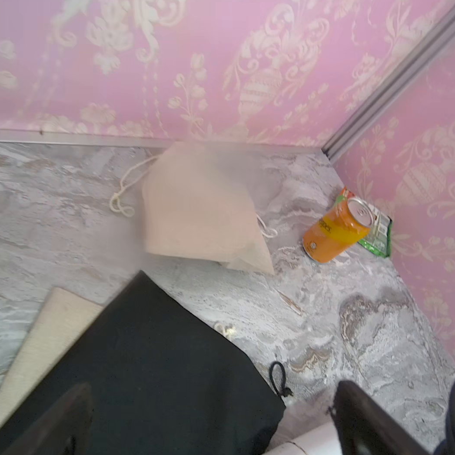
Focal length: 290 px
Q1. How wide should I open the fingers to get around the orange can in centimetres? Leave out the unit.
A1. 6.3

